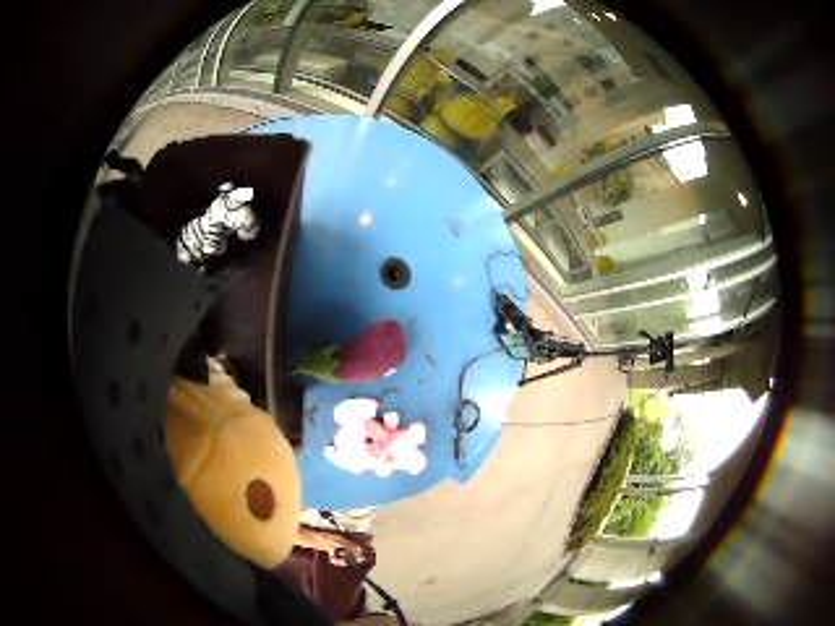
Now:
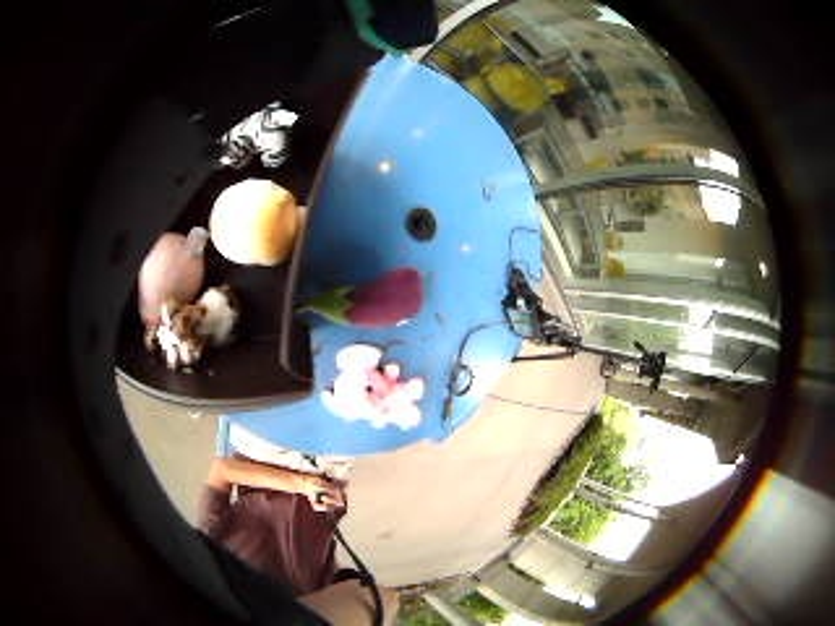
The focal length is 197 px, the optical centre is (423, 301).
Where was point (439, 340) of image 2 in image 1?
[435, 381]
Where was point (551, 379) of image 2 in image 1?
[569, 391]
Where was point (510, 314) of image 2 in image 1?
[503, 339]
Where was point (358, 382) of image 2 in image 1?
[358, 434]
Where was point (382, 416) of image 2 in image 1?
[386, 464]
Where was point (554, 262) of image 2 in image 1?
[544, 276]
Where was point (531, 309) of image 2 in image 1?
[521, 330]
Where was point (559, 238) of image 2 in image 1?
[543, 251]
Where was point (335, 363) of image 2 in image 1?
[333, 420]
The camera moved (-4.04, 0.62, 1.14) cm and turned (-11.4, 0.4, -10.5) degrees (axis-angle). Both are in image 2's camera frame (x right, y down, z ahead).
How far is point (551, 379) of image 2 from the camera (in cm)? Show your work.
Match in image 1: (569, 391)
Lens distortion: too large to triangulate
Depth by eye: about 226.5 cm
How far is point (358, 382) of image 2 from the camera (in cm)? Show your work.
Match in image 1: (358, 434)
Lens distortion: too large to triangulate
Depth by eye: about 31.5 cm
